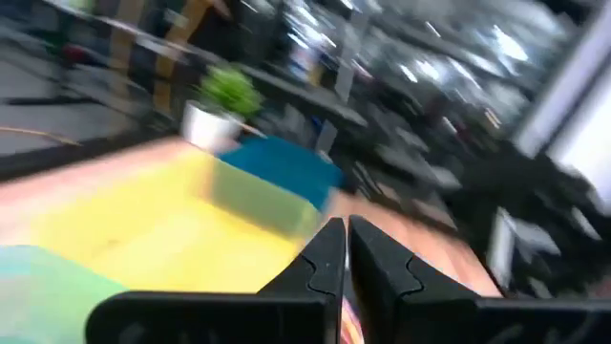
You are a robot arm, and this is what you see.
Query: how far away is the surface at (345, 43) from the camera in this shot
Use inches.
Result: ~55.3 inches
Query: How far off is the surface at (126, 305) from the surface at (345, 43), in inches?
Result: ~59.6 inches
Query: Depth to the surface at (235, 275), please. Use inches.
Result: ~13.7 inches
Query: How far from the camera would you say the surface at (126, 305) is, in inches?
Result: ~1.4 inches
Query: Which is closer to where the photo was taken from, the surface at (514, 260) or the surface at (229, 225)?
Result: the surface at (229, 225)
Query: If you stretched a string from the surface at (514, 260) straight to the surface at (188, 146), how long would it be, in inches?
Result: ~31.7 inches
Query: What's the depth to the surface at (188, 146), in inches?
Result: ~24.6 inches
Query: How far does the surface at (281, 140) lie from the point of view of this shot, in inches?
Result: ~27.3 inches
